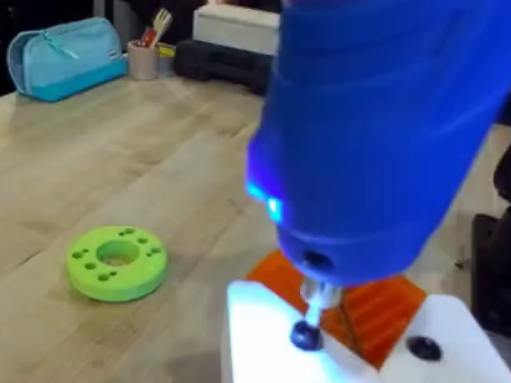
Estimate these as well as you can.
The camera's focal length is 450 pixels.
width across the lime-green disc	0.087 m
